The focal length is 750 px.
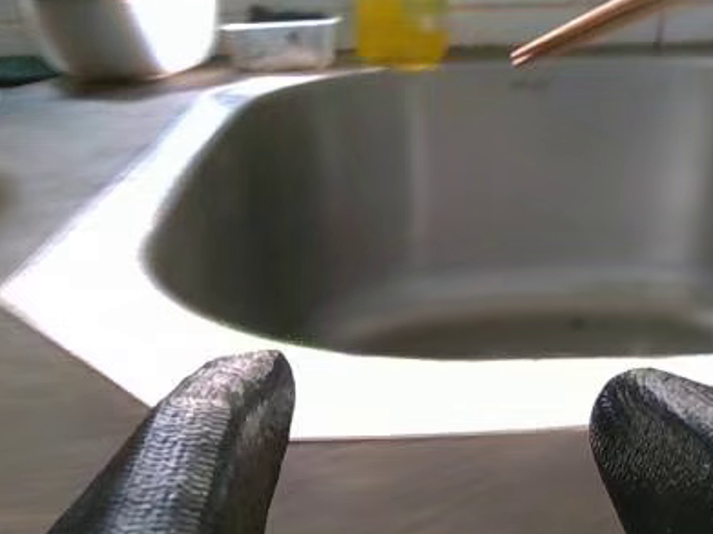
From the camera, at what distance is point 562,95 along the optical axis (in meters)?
0.565

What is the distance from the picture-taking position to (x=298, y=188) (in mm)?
510

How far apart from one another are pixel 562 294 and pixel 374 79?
0.747 feet

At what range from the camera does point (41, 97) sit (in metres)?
0.496

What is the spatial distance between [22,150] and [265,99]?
0.163m

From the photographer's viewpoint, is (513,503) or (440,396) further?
(440,396)

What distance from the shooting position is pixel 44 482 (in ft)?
0.407

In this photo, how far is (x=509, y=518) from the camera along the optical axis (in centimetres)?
10.8

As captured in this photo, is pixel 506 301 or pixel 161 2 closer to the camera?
pixel 161 2

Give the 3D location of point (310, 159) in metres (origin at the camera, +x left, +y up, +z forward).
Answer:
(0.031, 0.073, 0.520)

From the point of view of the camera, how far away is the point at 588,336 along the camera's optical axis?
573 mm

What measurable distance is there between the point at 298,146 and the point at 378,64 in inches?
4.11

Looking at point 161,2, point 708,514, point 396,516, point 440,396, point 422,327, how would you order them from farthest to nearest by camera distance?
point 422,327 > point 161,2 > point 440,396 > point 396,516 > point 708,514

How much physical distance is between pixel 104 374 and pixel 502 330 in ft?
1.513

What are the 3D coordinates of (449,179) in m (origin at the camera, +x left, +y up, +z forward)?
(-0.073, 0.068, 0.585)

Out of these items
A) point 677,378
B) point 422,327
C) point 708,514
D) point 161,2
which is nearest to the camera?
point 708,514

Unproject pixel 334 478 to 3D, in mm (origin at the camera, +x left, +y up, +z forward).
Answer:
(4, -35, 120)

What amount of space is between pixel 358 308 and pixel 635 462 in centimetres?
48.5

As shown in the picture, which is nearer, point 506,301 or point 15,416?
point 15,416

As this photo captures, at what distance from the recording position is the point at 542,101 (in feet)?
1.860

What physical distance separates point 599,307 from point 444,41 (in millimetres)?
241

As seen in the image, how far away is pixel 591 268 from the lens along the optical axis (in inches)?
23.80

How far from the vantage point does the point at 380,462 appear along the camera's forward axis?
123mm
